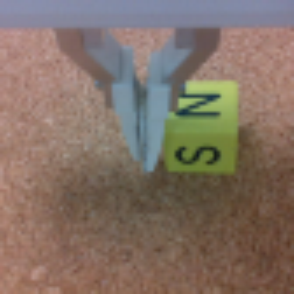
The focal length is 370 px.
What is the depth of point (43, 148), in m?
0.213
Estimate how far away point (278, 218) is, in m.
0.168
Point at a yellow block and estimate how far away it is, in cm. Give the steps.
Location: (201, 134)
Endpoints: (201, 82), (201, 169)
Size in the image = 169 - 82 = 87 px
Physical size: about 4.3 cm
Depth = focal length * physical size / size in the image = 370 * 4.3 / 87 = 18.3 cm
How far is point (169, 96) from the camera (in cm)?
14.6
